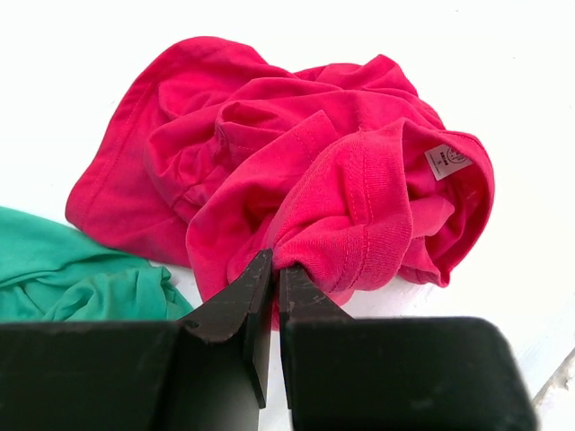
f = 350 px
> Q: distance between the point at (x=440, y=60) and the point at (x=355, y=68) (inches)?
3.0 in.
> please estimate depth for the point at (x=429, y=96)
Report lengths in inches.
11.6 in.
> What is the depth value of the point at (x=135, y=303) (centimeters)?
26.6 cm.
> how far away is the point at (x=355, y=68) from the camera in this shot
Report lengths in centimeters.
28.9 cm.
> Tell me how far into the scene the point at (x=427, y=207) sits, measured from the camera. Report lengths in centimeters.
20.8 cm.
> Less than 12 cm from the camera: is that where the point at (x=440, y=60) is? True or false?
False.
